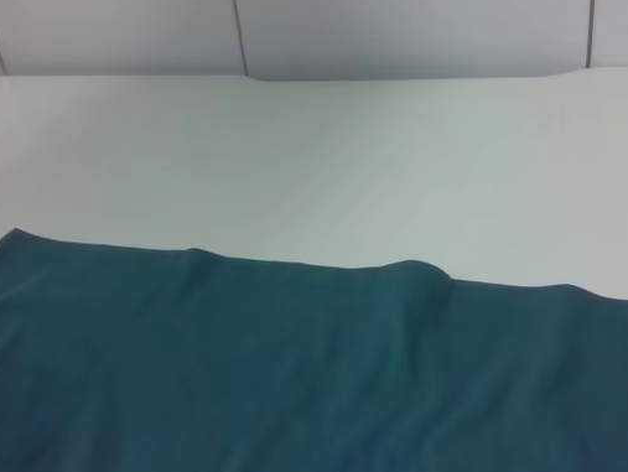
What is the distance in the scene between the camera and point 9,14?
1007 millimetres

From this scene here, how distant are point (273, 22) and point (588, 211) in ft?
1.510

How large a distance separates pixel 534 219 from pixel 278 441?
0.877 ft

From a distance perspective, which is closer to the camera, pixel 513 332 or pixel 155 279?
pixel 513 332

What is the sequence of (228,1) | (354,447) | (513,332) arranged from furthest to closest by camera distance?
(228,1) → (513,332) → (354,447)

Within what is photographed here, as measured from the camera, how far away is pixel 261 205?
0.630 metres

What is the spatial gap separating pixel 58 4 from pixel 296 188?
0.514 m

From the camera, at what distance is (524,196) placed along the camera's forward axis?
58.3 cm

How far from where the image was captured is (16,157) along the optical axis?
0.798 m

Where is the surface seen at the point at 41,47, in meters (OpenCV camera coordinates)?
(-0.366, -0.253, 1.017)

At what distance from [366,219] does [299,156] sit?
0.143 metres

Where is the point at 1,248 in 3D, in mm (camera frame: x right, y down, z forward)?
(-258, 10, 619)

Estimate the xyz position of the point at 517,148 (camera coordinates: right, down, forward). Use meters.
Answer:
(0.175, -0.076, 0.656)

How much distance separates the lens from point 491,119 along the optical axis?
714 millimetres

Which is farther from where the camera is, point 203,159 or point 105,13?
point 105,13

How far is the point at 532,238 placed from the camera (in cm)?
53.2

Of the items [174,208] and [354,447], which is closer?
[354,447]

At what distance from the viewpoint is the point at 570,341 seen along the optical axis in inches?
16.97

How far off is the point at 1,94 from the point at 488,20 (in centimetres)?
62.6

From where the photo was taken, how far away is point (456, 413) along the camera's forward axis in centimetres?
39.6

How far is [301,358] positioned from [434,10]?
47.9 cm

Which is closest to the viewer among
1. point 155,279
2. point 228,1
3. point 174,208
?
point 155,279

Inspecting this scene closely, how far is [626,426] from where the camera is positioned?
0.374 meters
